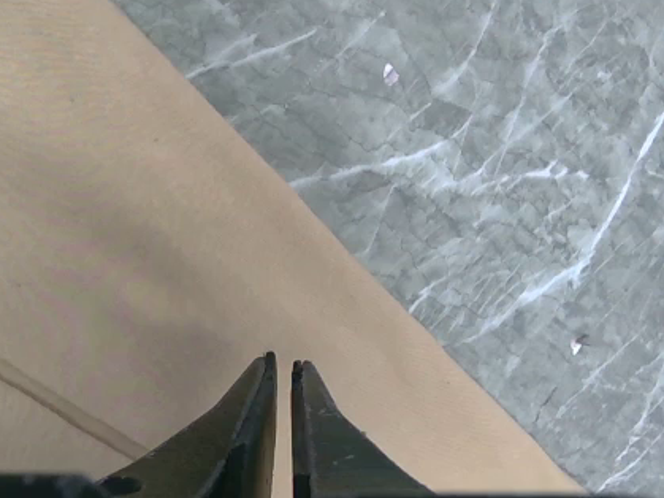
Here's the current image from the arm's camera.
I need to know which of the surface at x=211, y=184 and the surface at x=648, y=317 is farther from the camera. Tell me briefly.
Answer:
The surface at x=648, y=317 is further away.
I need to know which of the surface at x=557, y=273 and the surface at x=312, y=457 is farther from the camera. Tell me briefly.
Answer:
The surface at x=557, y=273 is further away.
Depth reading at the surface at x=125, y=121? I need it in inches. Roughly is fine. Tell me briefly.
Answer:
7 inches or so.
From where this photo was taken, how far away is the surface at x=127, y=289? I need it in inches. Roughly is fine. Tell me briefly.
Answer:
The depth is 7 inches.
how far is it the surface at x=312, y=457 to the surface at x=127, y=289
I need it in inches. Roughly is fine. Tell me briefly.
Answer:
Approximately 5 inches.
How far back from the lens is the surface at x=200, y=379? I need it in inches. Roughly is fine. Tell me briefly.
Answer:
It's about 8 inches away.
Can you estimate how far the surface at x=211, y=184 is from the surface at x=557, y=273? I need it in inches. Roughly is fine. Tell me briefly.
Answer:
Just about 7 inches.
